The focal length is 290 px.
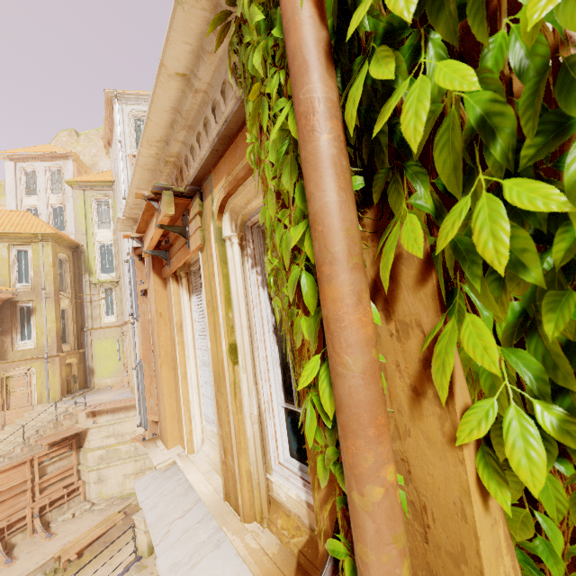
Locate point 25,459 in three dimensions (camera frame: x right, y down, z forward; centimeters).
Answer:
(-1274, 833, 1398)

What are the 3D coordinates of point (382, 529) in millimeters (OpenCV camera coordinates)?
(265, 676, 805)

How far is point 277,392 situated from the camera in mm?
3121

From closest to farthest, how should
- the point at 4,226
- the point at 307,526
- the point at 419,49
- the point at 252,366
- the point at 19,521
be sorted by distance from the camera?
1. the point at 419,49
2. the point at 307,526
3. the point at 252,366
4. the point at 19,521
5. the point at 4,226

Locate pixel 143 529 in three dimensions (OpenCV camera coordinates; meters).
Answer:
(-4.46, 7.47, 8.90)

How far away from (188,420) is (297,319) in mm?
4627

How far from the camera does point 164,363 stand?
5.34m

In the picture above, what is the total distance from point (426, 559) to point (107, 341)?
26858mm

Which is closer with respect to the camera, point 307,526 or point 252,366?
point 307,526

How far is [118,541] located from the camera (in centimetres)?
1297

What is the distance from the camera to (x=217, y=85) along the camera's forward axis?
8.34ft

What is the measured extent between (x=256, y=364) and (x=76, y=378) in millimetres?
23998

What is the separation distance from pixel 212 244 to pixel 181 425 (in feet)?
11.8

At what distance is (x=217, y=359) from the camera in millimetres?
3467

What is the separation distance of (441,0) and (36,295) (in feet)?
84.2

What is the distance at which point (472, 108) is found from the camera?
0.74 metres

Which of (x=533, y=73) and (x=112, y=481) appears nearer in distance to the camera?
(x=533, y=73)

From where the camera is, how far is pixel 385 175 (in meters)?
0.98

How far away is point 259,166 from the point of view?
147 cm

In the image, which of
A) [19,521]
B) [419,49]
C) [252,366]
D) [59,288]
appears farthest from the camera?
[59,288]

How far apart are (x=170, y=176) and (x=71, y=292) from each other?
2369cm

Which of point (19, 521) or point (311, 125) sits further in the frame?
point (19, 521)

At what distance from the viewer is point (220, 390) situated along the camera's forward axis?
345 centimetres
